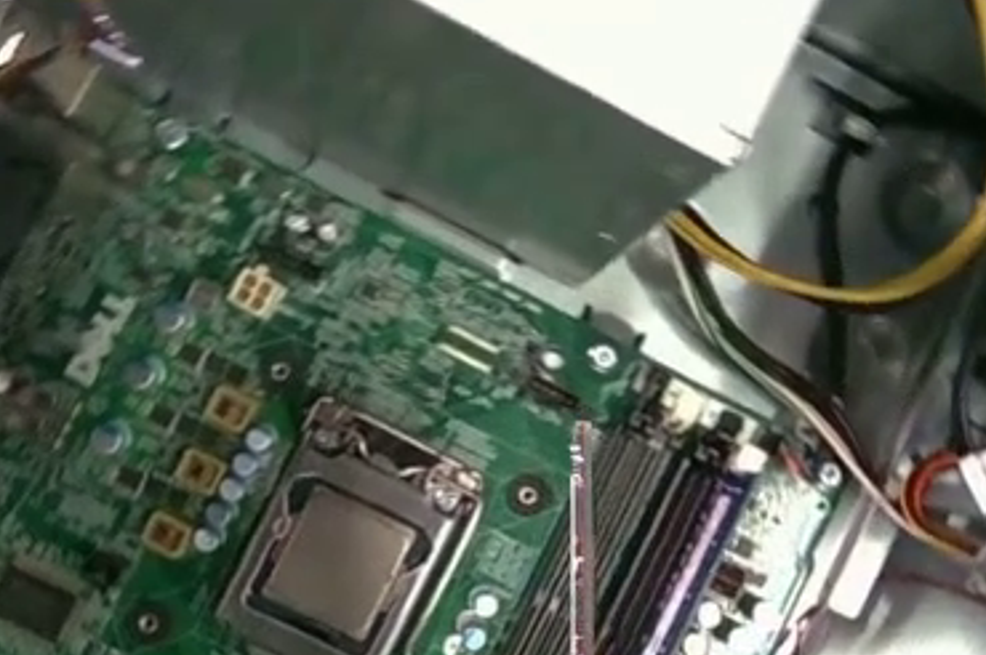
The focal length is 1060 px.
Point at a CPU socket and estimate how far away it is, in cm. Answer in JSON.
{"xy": [371, 517], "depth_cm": 28.1}
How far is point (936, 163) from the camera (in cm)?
31.8
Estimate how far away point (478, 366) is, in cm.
29.2
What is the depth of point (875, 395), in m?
0.313
